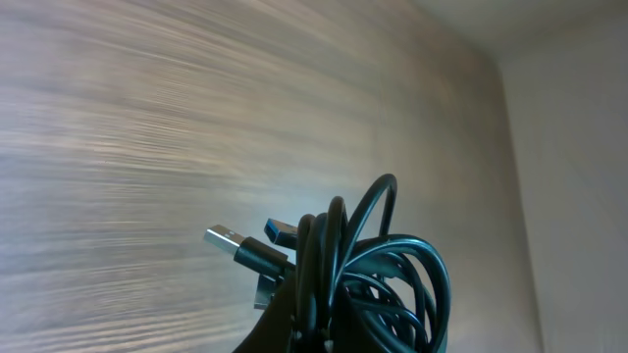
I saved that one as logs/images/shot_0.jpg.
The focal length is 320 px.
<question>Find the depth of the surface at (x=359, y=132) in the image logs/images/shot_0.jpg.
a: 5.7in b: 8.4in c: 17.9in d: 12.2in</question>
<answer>c: 17.9in</answer>
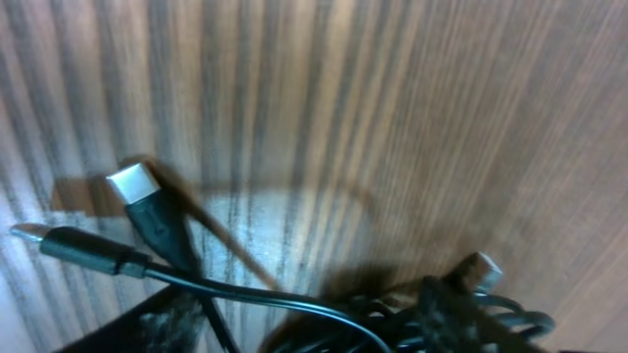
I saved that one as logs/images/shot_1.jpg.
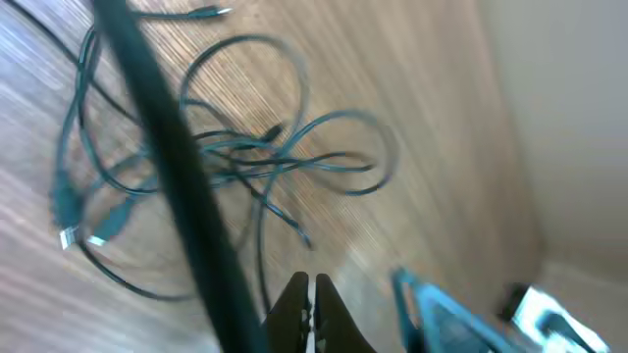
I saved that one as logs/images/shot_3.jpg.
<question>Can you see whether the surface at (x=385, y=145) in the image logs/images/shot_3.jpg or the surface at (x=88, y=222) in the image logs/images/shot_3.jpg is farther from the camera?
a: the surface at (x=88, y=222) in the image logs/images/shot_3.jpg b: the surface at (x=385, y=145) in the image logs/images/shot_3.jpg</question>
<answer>b: the surface at (x=385, y=145) in the image logs/images/shot_3.jpg</answer>
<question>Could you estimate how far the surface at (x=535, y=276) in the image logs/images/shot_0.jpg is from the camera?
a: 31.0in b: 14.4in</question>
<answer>a: 31.0in</answer>
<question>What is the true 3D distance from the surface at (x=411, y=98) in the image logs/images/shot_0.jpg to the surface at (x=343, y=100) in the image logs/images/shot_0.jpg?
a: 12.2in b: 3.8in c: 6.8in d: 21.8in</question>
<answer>c: 6.8in</answer>
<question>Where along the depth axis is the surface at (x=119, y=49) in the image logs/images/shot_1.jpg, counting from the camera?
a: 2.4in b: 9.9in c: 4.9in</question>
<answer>a: 2.4in</answer>
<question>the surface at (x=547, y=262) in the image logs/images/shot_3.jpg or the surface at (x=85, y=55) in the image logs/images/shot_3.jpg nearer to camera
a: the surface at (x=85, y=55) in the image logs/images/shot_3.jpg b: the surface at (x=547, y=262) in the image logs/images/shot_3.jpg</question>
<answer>a: the surface at (x=85, y=55) in the image logs/images/shot_3.jpg</answer>
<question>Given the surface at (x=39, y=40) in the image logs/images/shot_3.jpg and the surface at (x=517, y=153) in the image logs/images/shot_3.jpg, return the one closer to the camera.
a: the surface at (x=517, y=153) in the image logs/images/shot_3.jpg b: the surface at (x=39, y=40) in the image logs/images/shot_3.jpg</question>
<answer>b: the surface at (x=39, y=40) in the image logs/images/shot_3.jpg</answer>
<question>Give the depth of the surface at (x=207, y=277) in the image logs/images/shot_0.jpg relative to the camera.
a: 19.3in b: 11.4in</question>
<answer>b: 11.4in</answer>
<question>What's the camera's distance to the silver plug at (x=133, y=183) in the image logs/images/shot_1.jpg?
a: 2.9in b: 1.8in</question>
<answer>a: 2.9in</answer>
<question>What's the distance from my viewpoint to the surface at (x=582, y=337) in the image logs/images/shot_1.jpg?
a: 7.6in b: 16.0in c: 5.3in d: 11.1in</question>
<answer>a: 7.6in</answer>
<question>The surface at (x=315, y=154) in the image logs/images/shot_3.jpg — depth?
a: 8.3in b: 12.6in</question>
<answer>b: 12.6in</answer>
